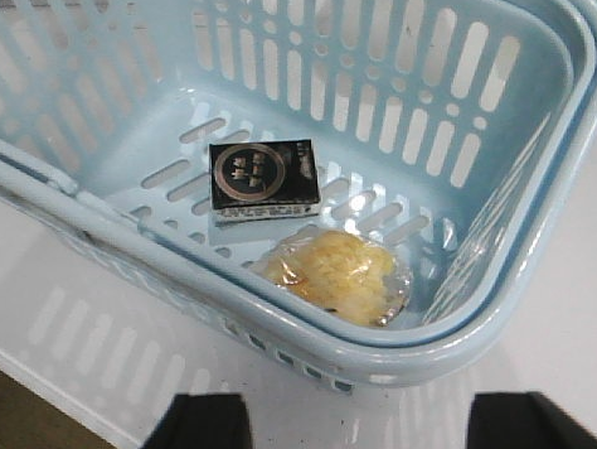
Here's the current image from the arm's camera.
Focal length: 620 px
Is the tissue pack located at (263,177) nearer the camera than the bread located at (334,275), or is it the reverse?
bread
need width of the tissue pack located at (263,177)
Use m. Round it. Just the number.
0.07
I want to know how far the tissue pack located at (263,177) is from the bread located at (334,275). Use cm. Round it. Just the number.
10
